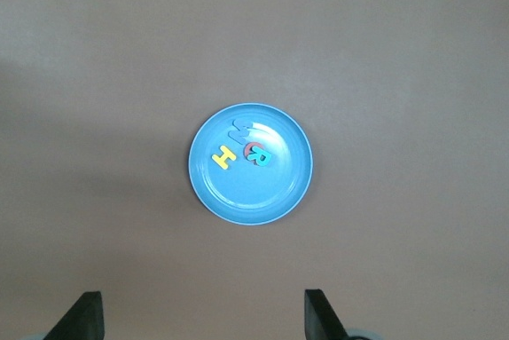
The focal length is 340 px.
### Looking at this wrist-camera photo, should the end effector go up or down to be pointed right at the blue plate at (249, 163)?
up

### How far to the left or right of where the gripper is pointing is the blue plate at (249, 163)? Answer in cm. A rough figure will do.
5 cm right

